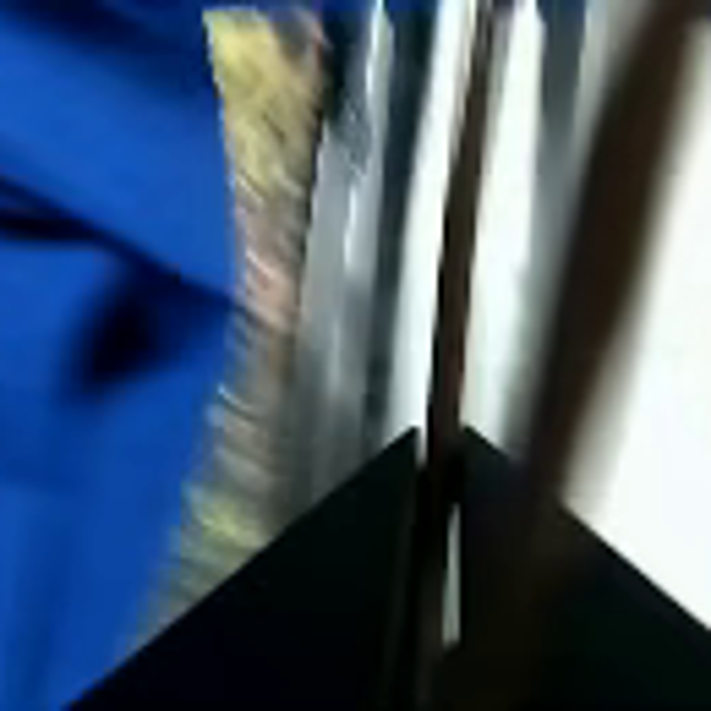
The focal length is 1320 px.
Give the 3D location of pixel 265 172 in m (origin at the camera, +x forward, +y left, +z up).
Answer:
(0.329, 0.023, 0.046)

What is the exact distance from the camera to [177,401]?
0.932 feet

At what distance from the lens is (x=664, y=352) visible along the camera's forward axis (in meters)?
0.37

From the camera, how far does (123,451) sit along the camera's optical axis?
282mm

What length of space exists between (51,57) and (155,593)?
129 millimetres

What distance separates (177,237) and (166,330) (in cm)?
2.0

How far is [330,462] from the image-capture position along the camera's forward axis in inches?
13.36

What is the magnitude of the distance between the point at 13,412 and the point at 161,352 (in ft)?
0.11

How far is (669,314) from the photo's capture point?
37.4 centimetres

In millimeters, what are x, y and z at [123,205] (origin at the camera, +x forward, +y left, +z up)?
(280, 49, 32)

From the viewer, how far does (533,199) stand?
0.35m

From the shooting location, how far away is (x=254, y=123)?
1.074 feet

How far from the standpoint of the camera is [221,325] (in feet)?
0.94

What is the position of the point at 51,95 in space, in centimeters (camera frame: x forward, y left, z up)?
(27.6, 6.4, 5.5)

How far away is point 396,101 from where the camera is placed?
0.34 metres

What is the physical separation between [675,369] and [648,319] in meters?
0.02

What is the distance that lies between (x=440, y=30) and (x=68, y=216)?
119mm

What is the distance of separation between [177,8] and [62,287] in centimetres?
6.4
